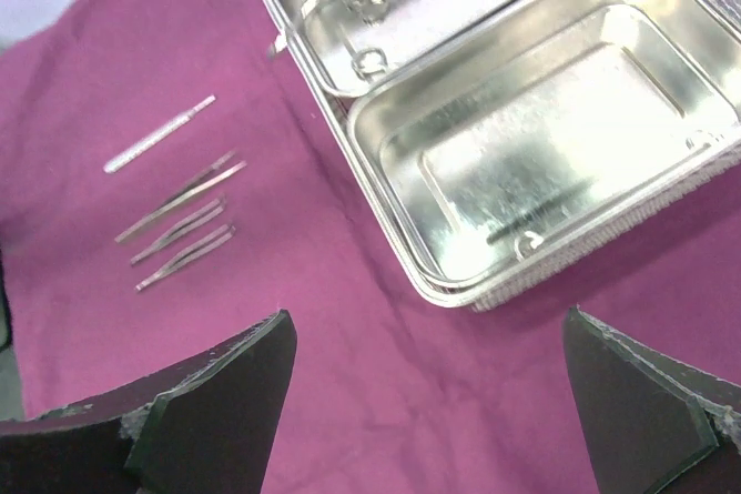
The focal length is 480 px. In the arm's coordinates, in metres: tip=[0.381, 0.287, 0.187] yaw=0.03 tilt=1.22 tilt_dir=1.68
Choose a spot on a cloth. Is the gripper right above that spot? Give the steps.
Cloth: at (429, 443)
Where the gripper would land: (485, 377)
Gap right in the image ≈ -0.037 m
Gap up in the image ≈ -0.040 m
Image right, in the arm's axes = (cos(yaw), sin(yaw)) = (cos(0.03), sin(0.03)) = (1.000, 0.030)
Image up, in the arm's axes = (-sin(yaw), cos(yaw)) = (-0.030, 1.000)
Move = gap right × image right + gap up × image up = -0.037 × (1.000, 0.030) + (-0.040) × (-0.030, 1.000) = (-0.036, -0.041) m
New position = tip + move = (0.381, 0.287) + (-0.036, -0.041) = (0.345, 0.246) m
Distance to move = √((-0.036)² + (-0.041)²) = 0.055 m
Lined up (within 0.02 m)? 0.055 ≥ 0.02, so no
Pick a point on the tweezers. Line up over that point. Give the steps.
Tweezers: at (224, 232)
Where the gripper would land: (485, 377)
Gap right in the image ≈ -0.209 m
Gap up in the image ≈ 0.119 m
Image right, in the arm's axes = (cos(yaw), sin(yaw)) = (cos(0.03), sin(0.03)) = (1.000, 0.030)
Image up, in the arm's axes = (-sin(yaw), cos(yaw)) = (-0.030, 1.000)
Move = gap right × image right + gap up × image up = -0.209 × (1.000, 0.030) + 0.119 × (-0.030, 1.000) = (-0.213, 0.113) m
New position = tip + move = (0.381, 0.287) + (-0.213, 0.113) = (0.168, 0.400) m
Distance to move = √((-0.213)² + 0.113²) = 0.241 m
Lined up before the move (within 0.02 m)? 0.241 ≥ 0.02, so no
